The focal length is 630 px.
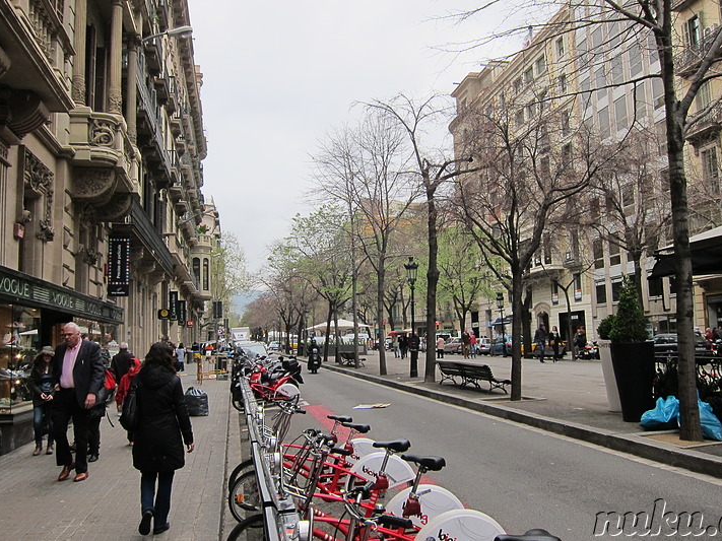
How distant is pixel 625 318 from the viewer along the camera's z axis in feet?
36.3

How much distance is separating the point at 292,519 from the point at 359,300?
200 feet

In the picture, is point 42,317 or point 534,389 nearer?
point 42,317

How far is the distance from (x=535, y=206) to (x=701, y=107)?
1899 centimetres

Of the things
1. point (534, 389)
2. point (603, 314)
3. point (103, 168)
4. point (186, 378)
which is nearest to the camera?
point (103, 168)

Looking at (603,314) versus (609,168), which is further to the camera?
(603,314)

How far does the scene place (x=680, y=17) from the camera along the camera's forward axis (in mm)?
31198

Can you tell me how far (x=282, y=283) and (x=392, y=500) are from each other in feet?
163

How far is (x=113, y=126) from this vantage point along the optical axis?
1535cm

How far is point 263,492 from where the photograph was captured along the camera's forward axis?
3.31 meters

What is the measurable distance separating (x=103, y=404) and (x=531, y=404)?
367 inches

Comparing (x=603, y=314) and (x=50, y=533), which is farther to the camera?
(x=603, y=314)

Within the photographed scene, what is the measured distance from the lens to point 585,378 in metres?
22.6

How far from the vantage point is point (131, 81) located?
19.6 meters

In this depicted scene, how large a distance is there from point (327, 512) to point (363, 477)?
1.73 metres

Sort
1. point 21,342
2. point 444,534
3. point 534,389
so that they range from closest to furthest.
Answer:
1. point 444,534
2. point 21,342
3. point 534,389

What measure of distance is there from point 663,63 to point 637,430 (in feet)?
19.1

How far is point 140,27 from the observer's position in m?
21.8

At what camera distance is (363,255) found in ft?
119

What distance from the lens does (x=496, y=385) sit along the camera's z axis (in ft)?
60.1

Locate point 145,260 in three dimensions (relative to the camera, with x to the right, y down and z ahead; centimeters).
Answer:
(-891, -42, 2636)

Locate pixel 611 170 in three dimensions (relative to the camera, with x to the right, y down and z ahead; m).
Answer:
(6.74, -2.70, 16.91)

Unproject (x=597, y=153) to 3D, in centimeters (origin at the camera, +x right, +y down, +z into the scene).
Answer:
(602, -297, 1602)
